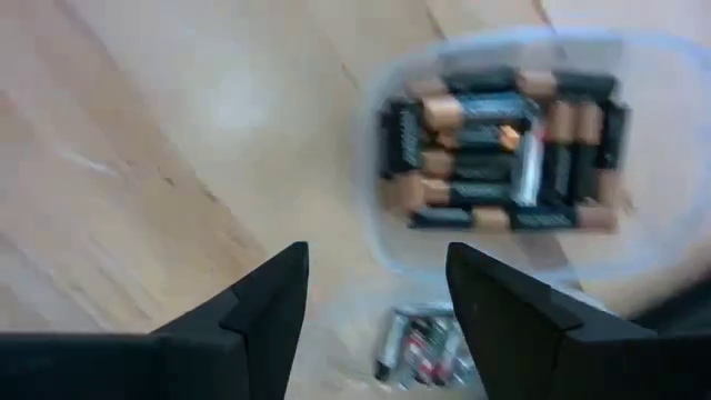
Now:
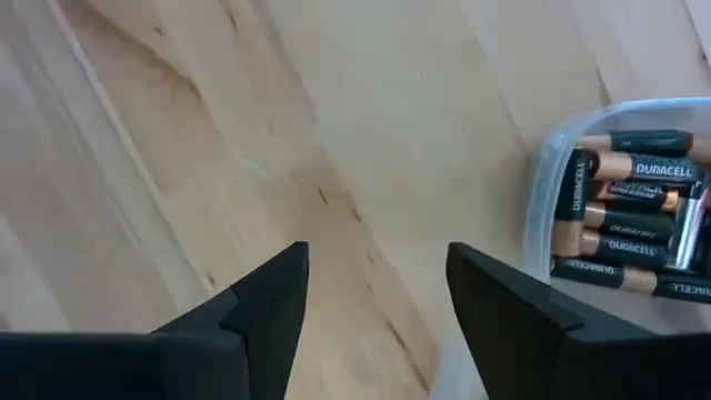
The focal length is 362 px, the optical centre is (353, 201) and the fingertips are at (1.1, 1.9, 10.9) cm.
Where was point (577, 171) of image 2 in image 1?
[400, 120]
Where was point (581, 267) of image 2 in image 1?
[436, 217]
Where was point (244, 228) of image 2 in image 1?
[97, 228]
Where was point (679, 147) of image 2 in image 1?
[509, 83]
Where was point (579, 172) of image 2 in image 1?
[402, 121]
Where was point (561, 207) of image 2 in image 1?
[394, 160]
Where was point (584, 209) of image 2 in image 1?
[421, 159]
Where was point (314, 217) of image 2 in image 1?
[165, 203]
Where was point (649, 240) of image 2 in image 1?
[494, 180]
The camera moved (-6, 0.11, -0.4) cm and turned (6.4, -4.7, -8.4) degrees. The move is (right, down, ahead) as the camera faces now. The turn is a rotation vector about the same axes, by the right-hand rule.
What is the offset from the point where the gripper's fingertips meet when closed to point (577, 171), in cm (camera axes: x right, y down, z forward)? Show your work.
Match in image 1: (400, 120)
Lens distortion: small
Corrected for the turn = (400, 120) rotated by (-6.4, 4.7, 8.4) degrees = (438, 170)
Shift in x = 438 - 577 = -139 px
Pixels from centre = 438 - 353 = 85 px
Depth = (focal length * move right - pixels from centre * move ahead) / shift = (362 * (-6) - 85 * (-0.4)) / (-139) = (-2172 - (-34)) / (-139) = -2138 / (-139) = 15.4 cm
Right of the camera = (x - centre x) * depth / focal length = (577 - 353) * 15.4 / 362 = 9.5 cm
Down from the camera = (y - centre y) * depth / focal length = (171 - 201) * 15.4 / 362 = -1.3 cm
Offset = (right, down, depth) - fingertips = (9.5, -1.3, 15.4) - (1.1, 1.9, 10.9) = (8.4, -3.2, 4.5) cm
Between the fingers? no
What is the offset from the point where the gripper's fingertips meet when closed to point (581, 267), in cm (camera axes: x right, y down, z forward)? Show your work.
Match in image 1: (436, 217)
Lens distortion: small
Corrected for the turn = (436, 217) rotated by (-6.4, 4.7, 8.4) degrees = (463, 273)
Shift in x = 463 - 581 = -118 px
Pixels from centre = 463 - 353 = 110 px
Depth = (focal length * move right - pixels from centre * move ahead) / shift = (362 * (-6) - 110 * (-0.4)) / (-118) = (-2172 - (-44)) / (-118) = -2128 / (-118) = 18.0 cm
Right of the camera = (x - centre x) * depth / focal length = (581 - 353) * 18.0 / 362 = 11.3 cm
Down from the camera = (y - centre y) * depth / focal length = (267 - 201) * 18.0 / 362 = 3.3 cm
Offset = (right, down, depth) - fingertips = (11.3, 3.3, 18.0) - (1.1, 1.9, 10.9) = (10.2, 1.4, 7.1) cm
Between the fingers? no
